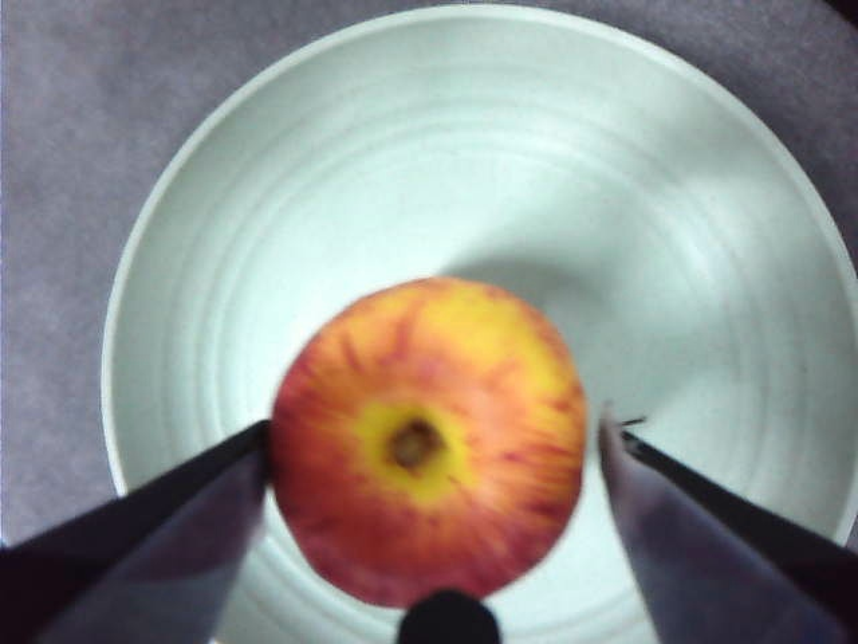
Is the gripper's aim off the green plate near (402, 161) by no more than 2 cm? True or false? false
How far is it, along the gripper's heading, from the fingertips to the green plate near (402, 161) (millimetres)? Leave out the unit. 68
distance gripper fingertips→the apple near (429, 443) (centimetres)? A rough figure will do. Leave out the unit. 2
